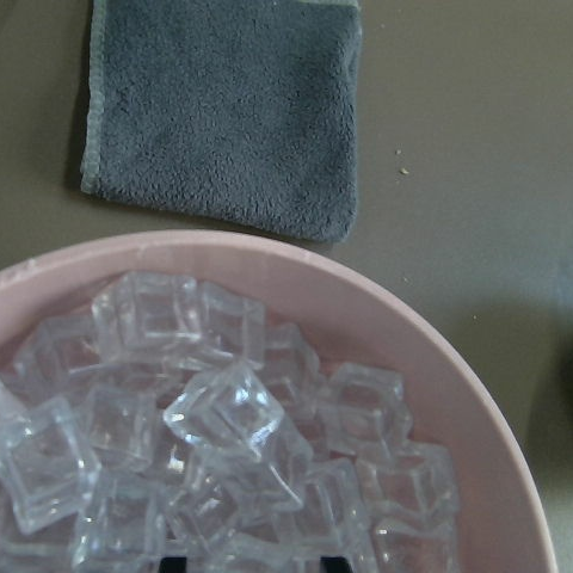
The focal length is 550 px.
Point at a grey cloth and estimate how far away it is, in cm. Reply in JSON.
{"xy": [221, 116], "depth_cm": 24.0}
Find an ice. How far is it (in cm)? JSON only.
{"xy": [45, 462], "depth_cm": 14.7}
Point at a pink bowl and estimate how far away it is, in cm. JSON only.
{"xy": [353, 321], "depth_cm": 16.4}
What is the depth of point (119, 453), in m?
0.155
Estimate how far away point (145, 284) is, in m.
0.151
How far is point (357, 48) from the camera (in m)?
0.275
